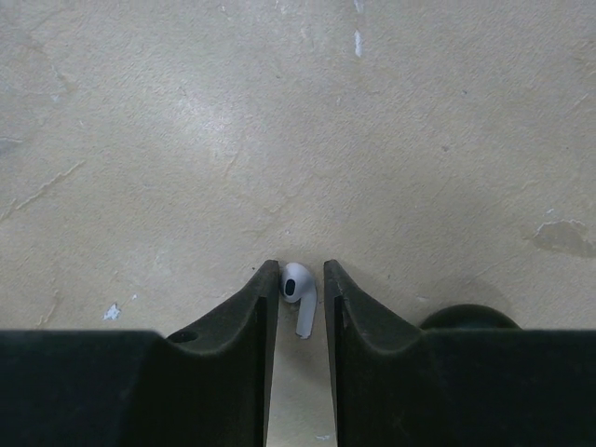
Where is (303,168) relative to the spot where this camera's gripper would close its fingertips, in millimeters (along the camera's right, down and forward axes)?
(1, -40, -2)

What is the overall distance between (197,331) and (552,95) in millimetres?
156

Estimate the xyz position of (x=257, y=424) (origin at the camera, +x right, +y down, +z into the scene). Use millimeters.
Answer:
(-11, 46, 86)

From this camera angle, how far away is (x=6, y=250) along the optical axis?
15.4 cm

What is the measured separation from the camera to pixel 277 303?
144mm

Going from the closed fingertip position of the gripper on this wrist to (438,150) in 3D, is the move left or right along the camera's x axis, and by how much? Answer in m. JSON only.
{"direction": "right", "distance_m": 0.055}

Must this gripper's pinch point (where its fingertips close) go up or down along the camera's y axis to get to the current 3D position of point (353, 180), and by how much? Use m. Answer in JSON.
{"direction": "up", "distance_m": 0.035}

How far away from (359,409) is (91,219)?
0.14 m

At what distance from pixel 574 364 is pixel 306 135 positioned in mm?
126

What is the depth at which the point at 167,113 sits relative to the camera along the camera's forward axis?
14.6 cm

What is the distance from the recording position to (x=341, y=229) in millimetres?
151

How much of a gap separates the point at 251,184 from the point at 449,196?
3.17 inches

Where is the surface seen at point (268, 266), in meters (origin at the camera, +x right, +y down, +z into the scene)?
(-0.013, 0.014, 0.135)

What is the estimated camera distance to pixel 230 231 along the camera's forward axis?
0.498 feet

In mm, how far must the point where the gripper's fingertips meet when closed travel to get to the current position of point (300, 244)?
9

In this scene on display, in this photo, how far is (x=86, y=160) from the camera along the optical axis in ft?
0.49

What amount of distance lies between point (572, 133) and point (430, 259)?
7.5 cm

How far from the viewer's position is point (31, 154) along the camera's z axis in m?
0.15

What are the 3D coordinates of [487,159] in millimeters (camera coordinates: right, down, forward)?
(74, -28, 146)

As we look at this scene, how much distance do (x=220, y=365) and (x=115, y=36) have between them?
5.76 inches

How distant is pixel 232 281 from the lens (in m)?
0.15

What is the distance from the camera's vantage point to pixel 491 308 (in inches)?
5.64
